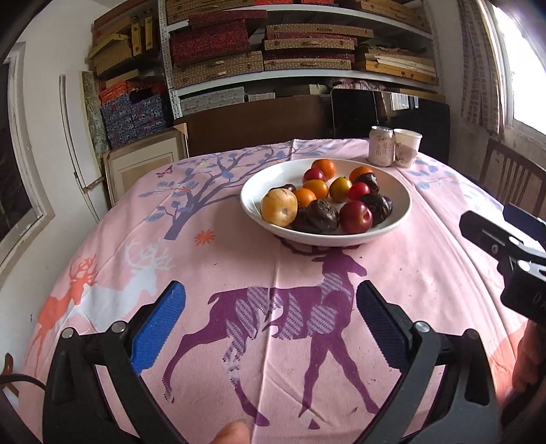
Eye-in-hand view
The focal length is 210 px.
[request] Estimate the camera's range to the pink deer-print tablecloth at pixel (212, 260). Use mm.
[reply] ~246mm.
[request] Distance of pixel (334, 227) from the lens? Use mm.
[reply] ~225mm.
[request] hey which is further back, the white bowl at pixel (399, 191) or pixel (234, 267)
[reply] The white bowl at pixel (399, 191).
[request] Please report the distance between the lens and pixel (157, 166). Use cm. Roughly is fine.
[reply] ~111cm.
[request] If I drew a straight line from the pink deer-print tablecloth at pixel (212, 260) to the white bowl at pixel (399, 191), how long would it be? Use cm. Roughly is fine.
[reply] ~29cm.
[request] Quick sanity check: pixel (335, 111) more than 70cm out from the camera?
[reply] Yes.
